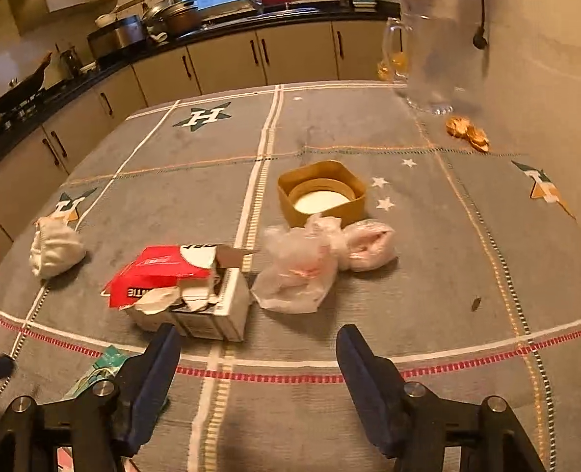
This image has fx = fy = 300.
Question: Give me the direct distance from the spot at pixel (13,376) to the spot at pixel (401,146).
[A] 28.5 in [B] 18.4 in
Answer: B

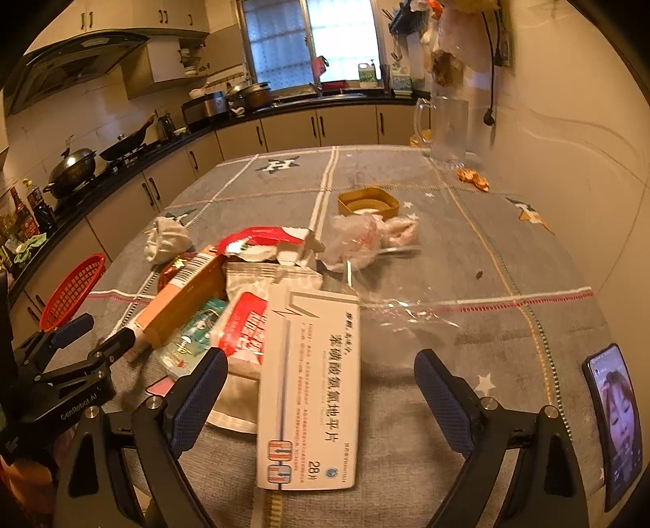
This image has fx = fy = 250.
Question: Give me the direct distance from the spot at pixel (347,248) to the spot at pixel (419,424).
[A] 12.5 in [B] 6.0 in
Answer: B

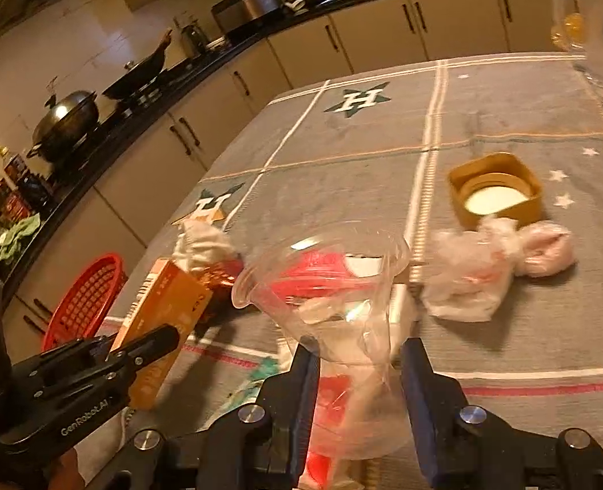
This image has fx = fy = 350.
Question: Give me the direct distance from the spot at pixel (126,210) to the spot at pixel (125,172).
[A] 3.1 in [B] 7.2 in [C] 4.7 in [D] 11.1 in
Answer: C

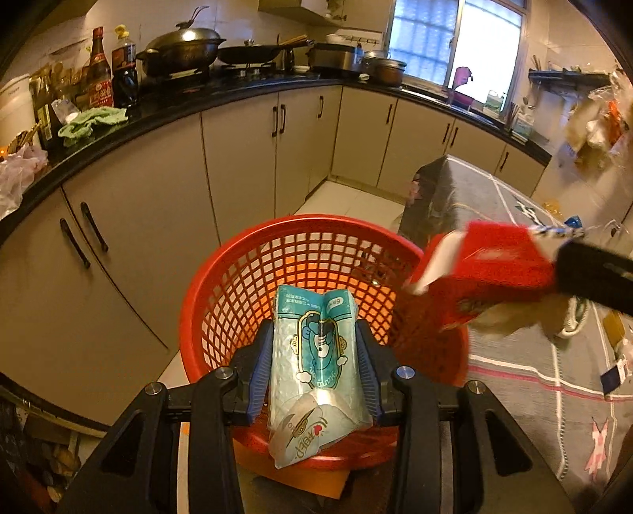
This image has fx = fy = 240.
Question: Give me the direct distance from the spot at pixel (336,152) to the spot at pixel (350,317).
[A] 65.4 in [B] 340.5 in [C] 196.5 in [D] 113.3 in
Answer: A

